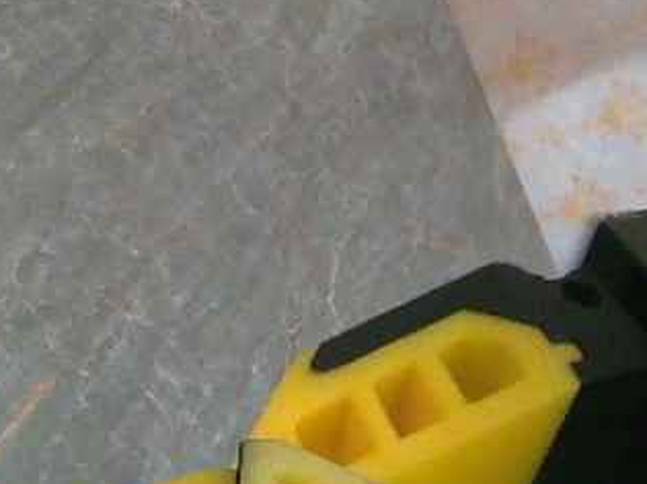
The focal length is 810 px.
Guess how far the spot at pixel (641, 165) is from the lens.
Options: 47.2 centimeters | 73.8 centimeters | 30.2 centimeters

73.8 centimeters

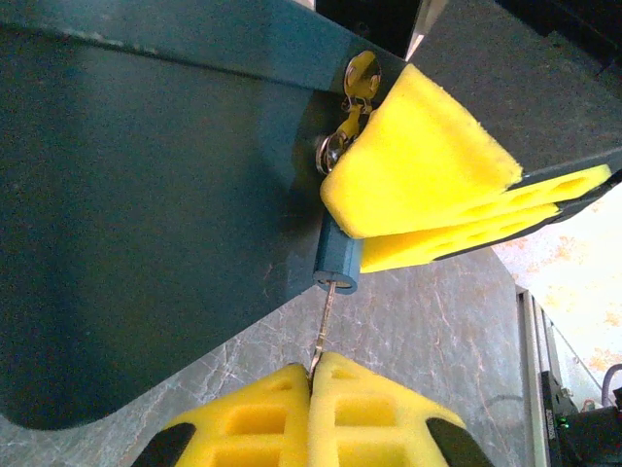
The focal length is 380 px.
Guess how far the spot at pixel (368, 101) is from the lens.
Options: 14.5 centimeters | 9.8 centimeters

9.8 centimeters

